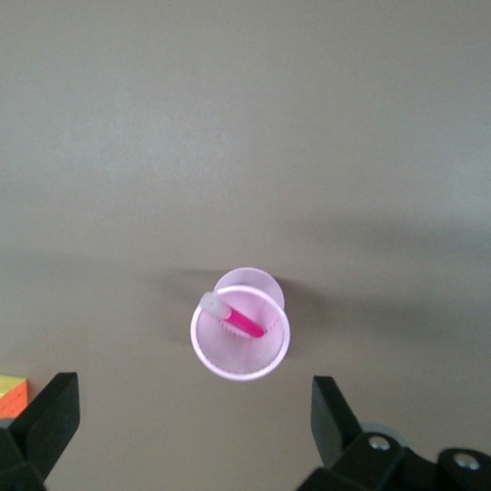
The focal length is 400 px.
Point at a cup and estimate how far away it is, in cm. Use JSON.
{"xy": [240, 352], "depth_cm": 41.6}
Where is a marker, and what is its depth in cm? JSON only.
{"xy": [238, 319], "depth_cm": 39.6}
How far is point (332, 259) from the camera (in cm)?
43.3
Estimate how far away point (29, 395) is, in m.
0.515
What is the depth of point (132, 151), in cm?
44.6
